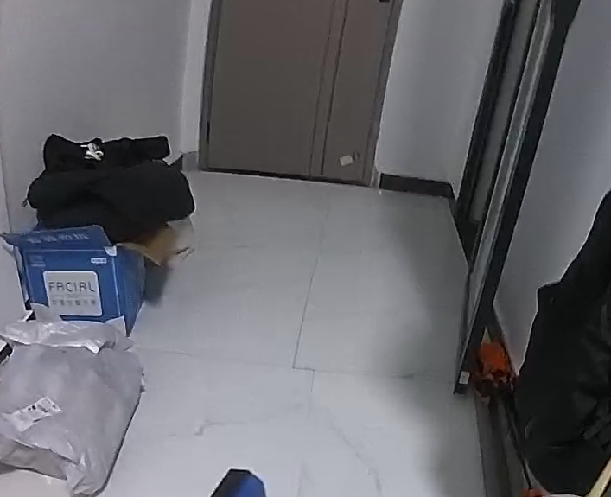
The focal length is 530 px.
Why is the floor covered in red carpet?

It isn't; it has pale tiles.

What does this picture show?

An indoor entryway with a pale tiled floor, a closed door at the far end, and various belongings along both sides.

Estimate how far from the lens the blue box at (x=81, y=283) is. Measure in metres. Just the number.

1.26

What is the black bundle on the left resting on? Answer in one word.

Box

